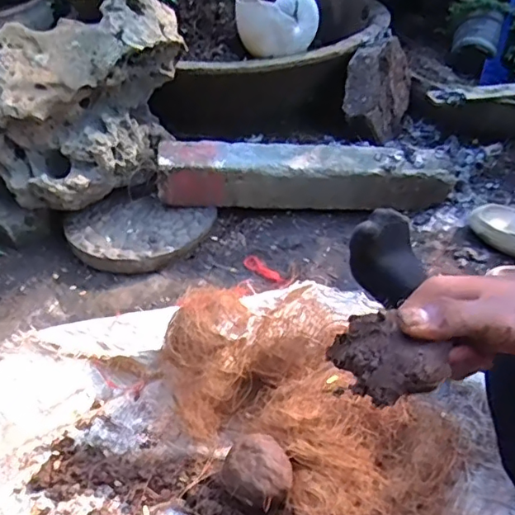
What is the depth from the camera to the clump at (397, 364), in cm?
31.9
